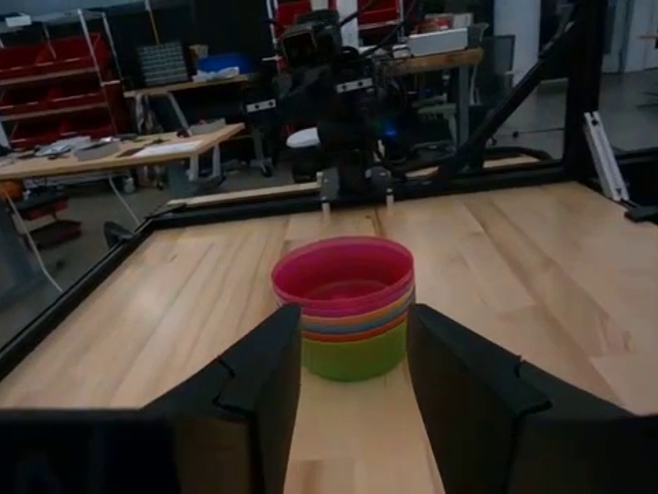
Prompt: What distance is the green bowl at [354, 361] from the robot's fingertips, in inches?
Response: The gap is 9.7 inches.

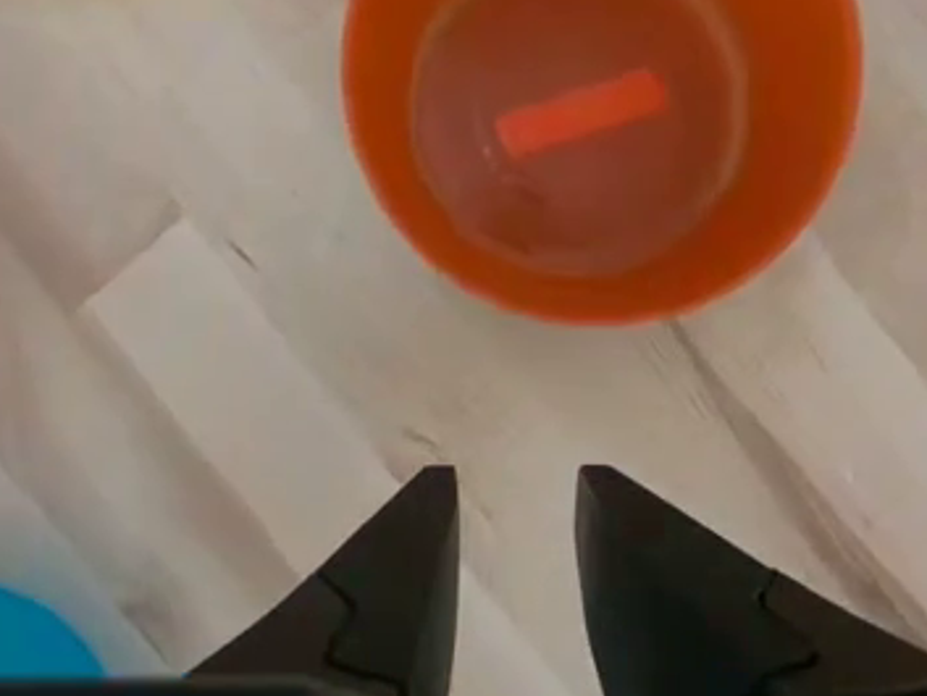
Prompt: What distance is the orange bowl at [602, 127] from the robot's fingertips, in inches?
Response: The gap is 6.2 inches.

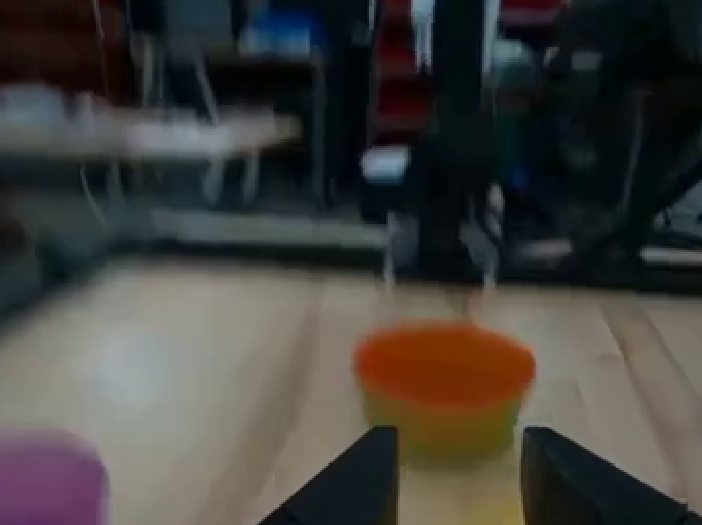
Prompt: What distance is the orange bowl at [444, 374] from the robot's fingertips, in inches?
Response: The gap is 14.8 inches.

